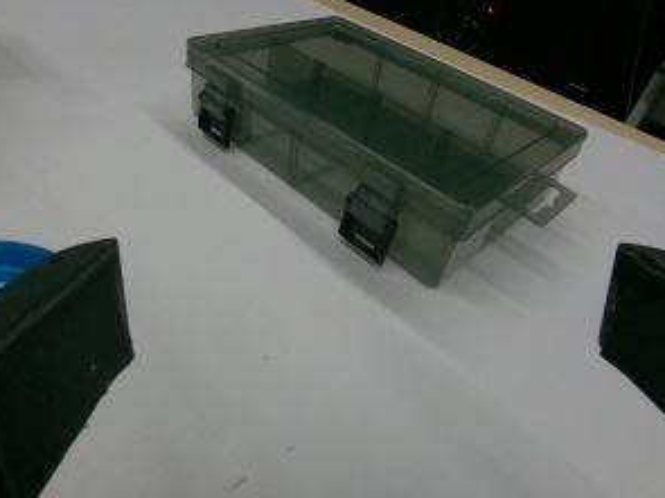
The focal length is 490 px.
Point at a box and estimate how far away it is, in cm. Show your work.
Position in the image: (427, 156)
Endpoints: (188, 62), (543, 224)
Size in the image = sqrt((543 - 188)**2 + (224 - 62)**2) = 390 px
True size ~ 21.1 cm
Depth = focal length * true size / size in the image = 490 * 21.1 / 390 = 26.5 cm
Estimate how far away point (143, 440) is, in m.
0.155
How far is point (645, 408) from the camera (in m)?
0.191
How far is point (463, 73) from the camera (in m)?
0.313
